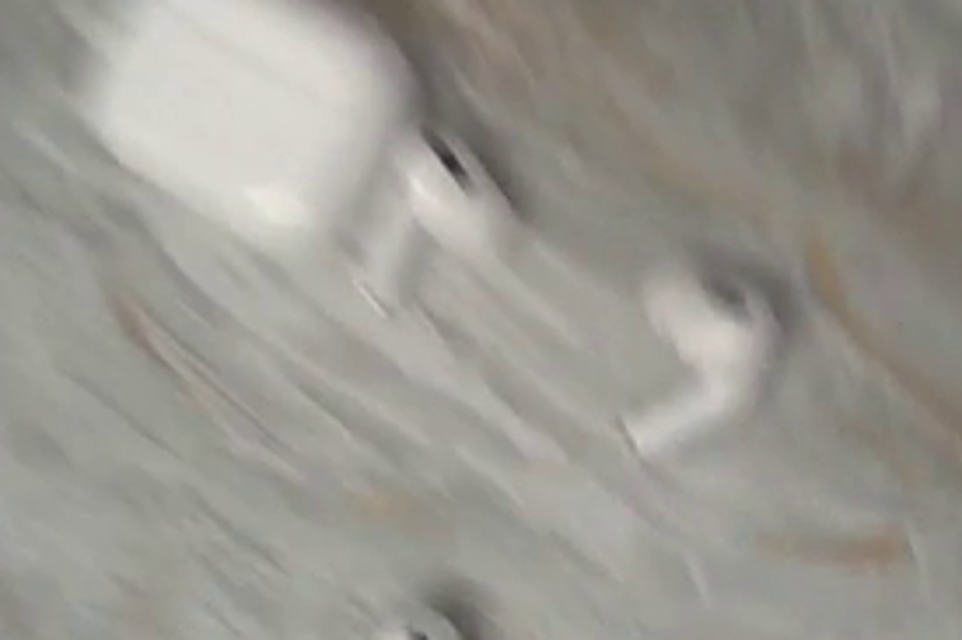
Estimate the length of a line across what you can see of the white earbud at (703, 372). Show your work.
Physical span ≈ 2.9 cm
Endpoints: (692, 446), (720, 274)
Span in pixels = √((720 − 692)² + (446 − 274)²) = 174 px
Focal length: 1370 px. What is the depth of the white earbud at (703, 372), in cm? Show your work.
Depth = focal length × physical span / span in pixels = 1370 × 2.9 / 174 = 22.8 cm
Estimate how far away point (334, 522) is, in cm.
24.2
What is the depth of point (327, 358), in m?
0.25
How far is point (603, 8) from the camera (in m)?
0.24
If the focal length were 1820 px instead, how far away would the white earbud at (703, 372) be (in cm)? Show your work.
Depth = focal length × physical span / span in pixels = 1820 × 2.9 / 174 = 30.3 cm
